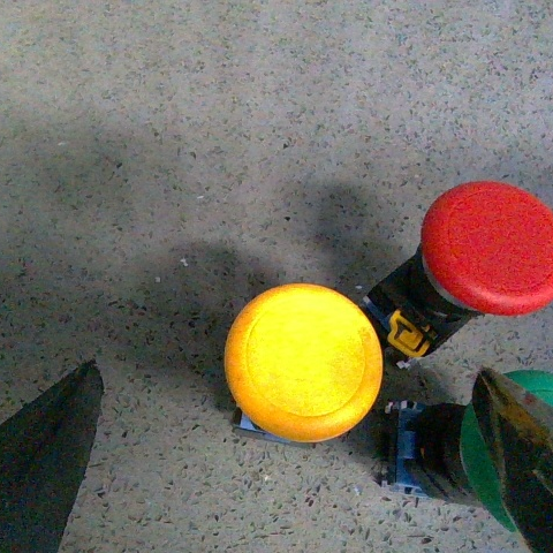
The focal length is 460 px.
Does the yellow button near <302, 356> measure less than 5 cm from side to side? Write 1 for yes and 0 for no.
1
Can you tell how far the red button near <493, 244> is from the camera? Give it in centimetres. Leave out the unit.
11.4
